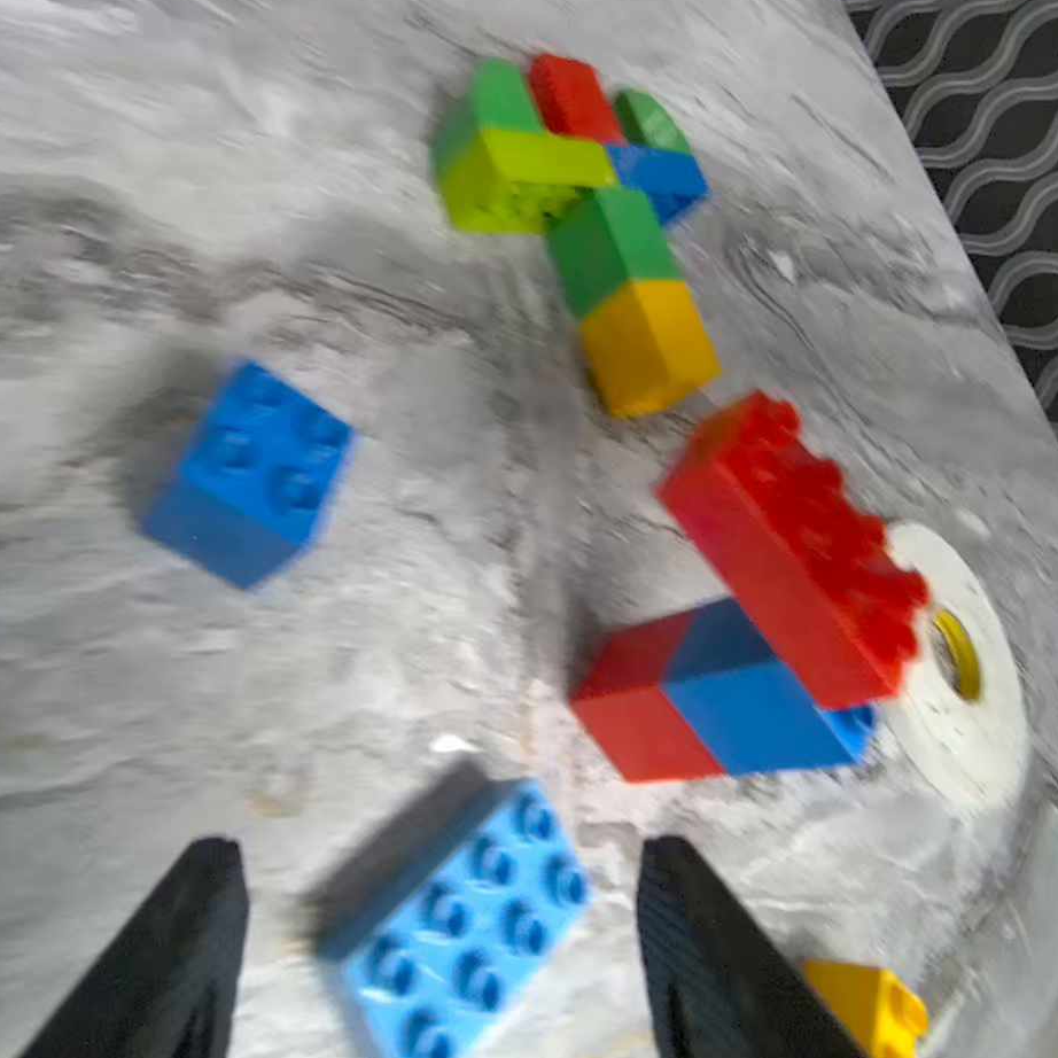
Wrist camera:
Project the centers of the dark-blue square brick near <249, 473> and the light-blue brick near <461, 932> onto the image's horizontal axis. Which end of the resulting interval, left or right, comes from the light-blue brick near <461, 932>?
Right
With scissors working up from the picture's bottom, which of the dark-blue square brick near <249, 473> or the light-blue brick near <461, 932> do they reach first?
The light-blue brick
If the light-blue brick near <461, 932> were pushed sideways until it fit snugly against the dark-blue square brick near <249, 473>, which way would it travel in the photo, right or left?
Left
